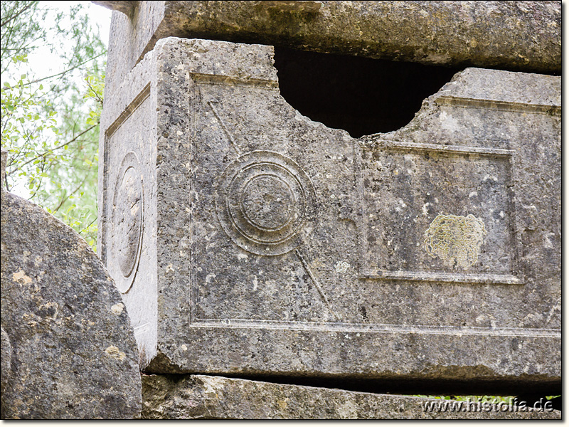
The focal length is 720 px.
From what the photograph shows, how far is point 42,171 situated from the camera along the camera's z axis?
5418mm

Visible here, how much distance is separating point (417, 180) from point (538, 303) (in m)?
0.84

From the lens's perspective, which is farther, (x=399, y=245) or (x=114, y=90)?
(x=114, y=90)

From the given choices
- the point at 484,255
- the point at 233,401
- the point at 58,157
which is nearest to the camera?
the point at 233,401

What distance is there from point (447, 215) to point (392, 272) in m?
0.41

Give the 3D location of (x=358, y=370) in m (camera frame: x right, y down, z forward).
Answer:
(0.32, 0.68, 3.15)

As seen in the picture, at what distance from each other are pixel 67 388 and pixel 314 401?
1.11 metres

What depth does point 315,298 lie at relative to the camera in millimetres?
3195

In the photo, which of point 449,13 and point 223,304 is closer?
point 223,304

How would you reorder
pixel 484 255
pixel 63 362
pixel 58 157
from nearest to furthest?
pixel 63 362 < pixel 484 255 < pixel 58 157

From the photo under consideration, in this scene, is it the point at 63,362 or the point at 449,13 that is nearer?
the point at 63,362

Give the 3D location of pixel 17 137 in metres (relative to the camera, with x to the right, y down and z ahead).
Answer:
(-1.97, -0.56, 5.32)

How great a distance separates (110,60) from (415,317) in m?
2.41

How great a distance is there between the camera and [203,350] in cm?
298

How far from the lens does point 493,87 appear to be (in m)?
3.66

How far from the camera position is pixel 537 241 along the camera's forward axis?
11.7 ft

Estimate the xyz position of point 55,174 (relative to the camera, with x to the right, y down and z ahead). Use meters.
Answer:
(-2.10, -0.35, 6.60)

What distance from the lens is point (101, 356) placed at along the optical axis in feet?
7.90

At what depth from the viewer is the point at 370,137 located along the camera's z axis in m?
3.52

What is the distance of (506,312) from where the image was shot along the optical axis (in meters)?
3.44

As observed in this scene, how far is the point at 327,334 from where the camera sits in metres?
3.15

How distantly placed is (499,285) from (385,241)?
0.60 metres

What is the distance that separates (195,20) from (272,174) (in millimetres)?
796
